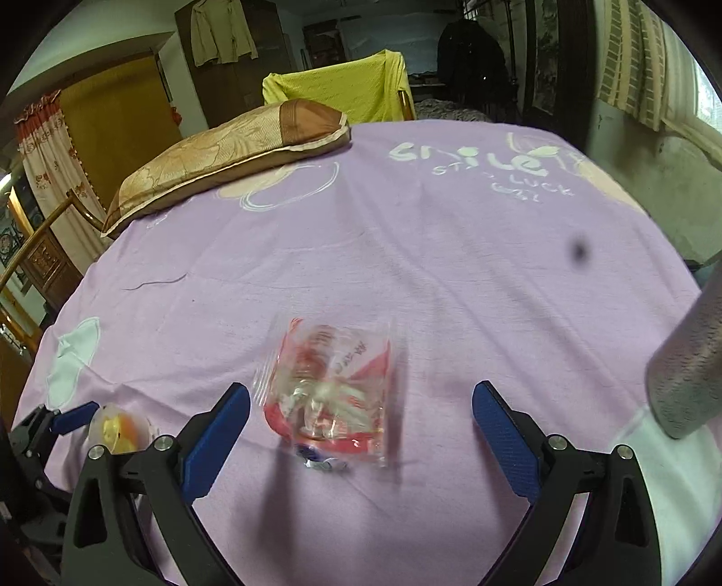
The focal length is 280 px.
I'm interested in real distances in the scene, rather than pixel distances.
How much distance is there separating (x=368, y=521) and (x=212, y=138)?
598mm

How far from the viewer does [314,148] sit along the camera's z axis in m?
0.401

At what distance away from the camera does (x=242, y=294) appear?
0.706ft

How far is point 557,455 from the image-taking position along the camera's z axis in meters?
0.057

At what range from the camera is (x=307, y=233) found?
258 millimetres

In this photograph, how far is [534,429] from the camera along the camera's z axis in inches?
2.84

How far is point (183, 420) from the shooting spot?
0.470 ft

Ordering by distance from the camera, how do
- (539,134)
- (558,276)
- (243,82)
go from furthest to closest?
(243,82) > (539,134) > (558,276)

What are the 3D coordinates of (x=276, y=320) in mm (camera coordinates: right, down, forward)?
(-61, 10, 190)

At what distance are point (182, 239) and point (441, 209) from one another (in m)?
0.333

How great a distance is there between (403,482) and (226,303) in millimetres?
187

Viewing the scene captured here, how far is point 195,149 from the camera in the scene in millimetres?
402

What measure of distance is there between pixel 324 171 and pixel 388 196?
0.145 m

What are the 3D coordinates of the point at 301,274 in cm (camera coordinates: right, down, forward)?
(-4.9, -2.6, 21.8)

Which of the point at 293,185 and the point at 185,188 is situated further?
the point at 185,188

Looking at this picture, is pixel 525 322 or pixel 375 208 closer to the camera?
pixel 525 322

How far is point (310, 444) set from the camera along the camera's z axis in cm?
10.6
